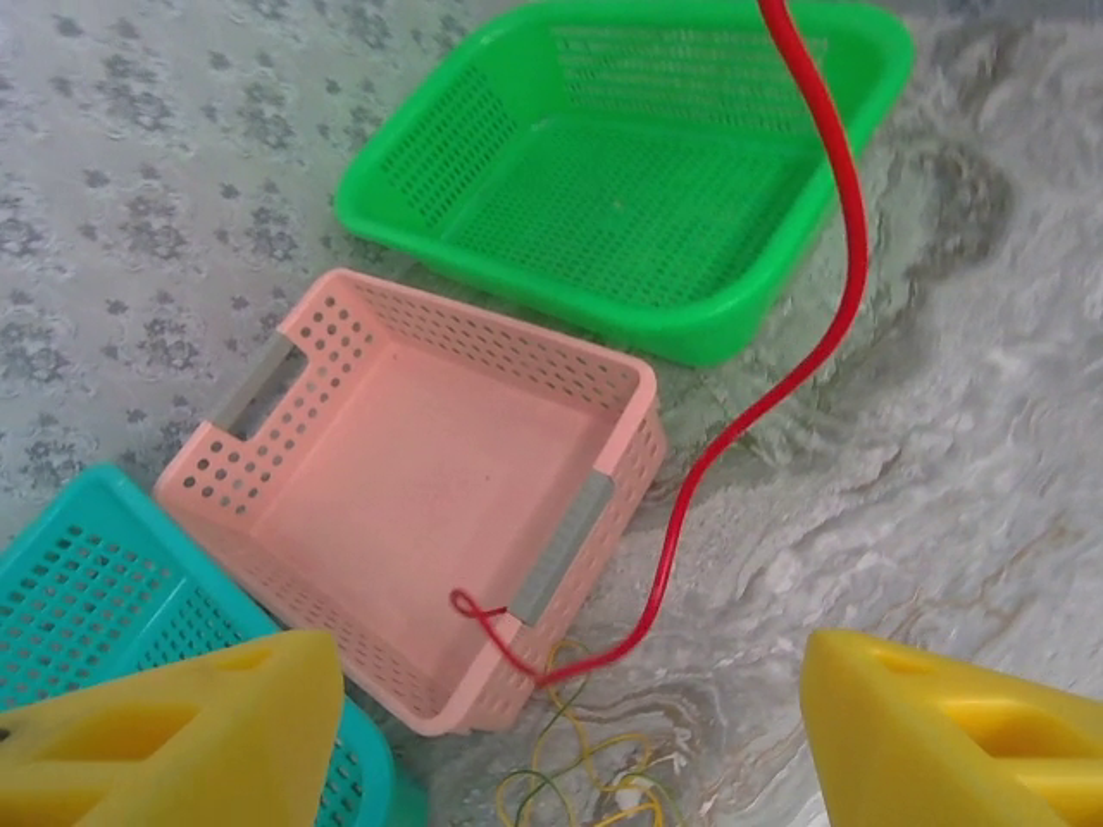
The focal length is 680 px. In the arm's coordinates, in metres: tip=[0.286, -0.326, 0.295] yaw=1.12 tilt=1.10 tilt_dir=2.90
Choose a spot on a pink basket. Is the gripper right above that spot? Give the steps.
Pink basket: at (450, 447)
Spot straight below the gripper: (794, 818)
Offset right in the picture ≈ -0.192 m
Offset up in the picture ≈ 0.231 m
Picture right, in the arm's axes = (cos(yaw), sin(yaw)) = (cos(1.12), sin(1.12)) = (0.436, 0.900)
Picture up, in the arm's axes = (-sin(yaw), cos(yaw)) = (-0.900, 0.436)
Move = offset right · picture right + offset up · picture up = -0.192 · (0.436, 0.900) + 0.231 · (-0.900, 0.436) = (-0.292, -0.072) m
Target = tip + move = (0.286, -0.326) + (-0.292, -0.072) = (-0.006, -0.398) m
Distance to move = √((-0.292)² + (-0.072)²) = 0.301 m
Lined up (within 0.02 m)? 0.301 ≥ 0.02, so no
